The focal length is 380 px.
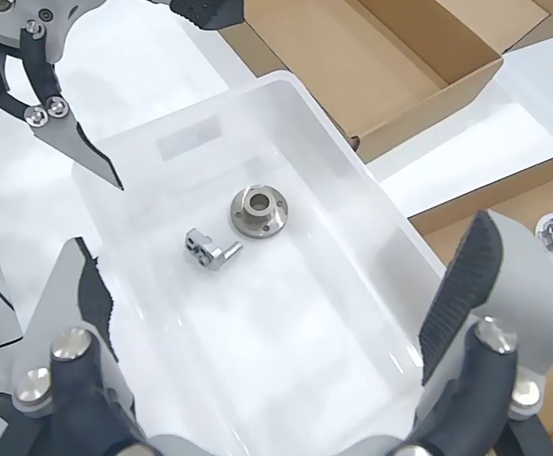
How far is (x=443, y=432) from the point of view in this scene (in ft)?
0.214

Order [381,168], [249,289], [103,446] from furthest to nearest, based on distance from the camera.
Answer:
[381,168], [249,289], [103,446]

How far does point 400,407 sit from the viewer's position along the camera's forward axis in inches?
12.43

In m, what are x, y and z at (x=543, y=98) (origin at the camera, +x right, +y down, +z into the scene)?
(1.006, -0.475, 1.320)

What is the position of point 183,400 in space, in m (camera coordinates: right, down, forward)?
(-0.075, 0.140, 0.312)

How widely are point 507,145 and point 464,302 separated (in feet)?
1.387

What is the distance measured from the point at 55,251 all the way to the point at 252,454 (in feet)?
0.811

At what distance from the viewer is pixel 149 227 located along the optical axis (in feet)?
1.197

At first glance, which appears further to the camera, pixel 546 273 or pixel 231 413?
pixel 231 413

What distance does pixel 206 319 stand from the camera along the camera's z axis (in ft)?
1.102

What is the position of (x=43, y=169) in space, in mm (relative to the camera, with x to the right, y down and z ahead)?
(-241, -56, 389)

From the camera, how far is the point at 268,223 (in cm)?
36.6

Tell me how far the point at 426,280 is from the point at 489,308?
211 mm

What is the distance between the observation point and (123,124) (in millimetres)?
410

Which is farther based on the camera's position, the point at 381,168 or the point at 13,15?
the point at 381,168

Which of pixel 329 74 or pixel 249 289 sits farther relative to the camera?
pixel 329 74

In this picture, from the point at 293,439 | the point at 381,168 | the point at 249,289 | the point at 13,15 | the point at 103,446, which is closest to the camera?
the point at 103,446

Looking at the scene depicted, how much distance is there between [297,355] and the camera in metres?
0.328

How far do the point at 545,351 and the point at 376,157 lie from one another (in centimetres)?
34.6

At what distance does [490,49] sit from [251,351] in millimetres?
403

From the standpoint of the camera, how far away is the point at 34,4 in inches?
6.34

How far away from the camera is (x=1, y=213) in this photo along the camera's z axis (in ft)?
1.214

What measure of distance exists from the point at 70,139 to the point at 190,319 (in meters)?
0.195
